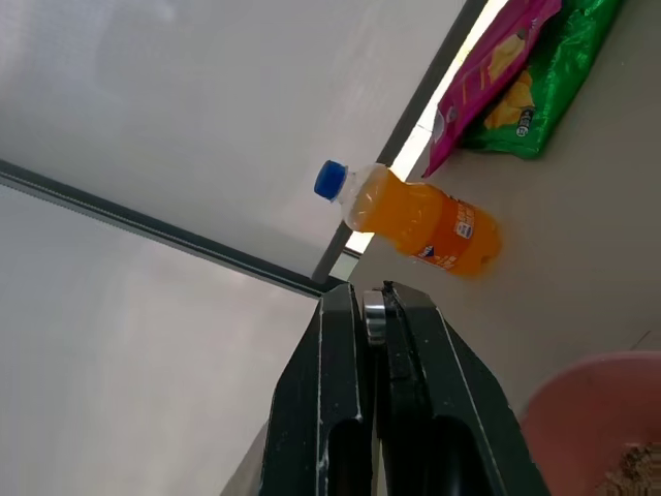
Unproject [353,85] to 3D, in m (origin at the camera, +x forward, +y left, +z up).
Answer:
(0.632, -0.044, 0.253)

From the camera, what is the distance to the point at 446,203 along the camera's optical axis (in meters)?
0.322

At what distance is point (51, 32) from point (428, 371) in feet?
2.433

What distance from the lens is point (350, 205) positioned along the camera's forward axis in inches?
12.64

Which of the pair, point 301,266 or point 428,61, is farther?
point 301,266

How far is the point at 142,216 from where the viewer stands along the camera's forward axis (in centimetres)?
74.2

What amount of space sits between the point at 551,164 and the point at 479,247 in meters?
0.084

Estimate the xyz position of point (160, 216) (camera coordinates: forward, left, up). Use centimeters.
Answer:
(74.6, 30.1, 5.8)

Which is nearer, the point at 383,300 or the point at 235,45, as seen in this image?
the point at 383,300

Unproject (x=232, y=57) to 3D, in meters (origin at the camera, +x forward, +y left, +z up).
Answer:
(0.602, 0.137, 0.283)

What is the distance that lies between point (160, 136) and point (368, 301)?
2.210 feet

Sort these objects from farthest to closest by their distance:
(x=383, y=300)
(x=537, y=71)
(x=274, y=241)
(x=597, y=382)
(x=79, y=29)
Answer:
(x=274, y=241) > (x=79, y=29) > (x=537, y=71) > (x=597, y=382) > (x=383, y=300)

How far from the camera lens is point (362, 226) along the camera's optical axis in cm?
32.7

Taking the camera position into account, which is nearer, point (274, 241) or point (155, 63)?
point (155, 63)

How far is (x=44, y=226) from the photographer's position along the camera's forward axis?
2.427 feet

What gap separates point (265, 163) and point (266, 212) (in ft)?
0.307

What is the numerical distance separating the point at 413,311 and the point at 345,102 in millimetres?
618

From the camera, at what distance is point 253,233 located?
0.770m

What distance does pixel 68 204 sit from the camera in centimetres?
72.1

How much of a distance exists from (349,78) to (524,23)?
0.315 meters

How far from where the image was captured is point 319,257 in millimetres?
792

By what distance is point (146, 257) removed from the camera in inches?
30.99

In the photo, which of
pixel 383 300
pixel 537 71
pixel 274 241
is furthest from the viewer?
pixel 274 241
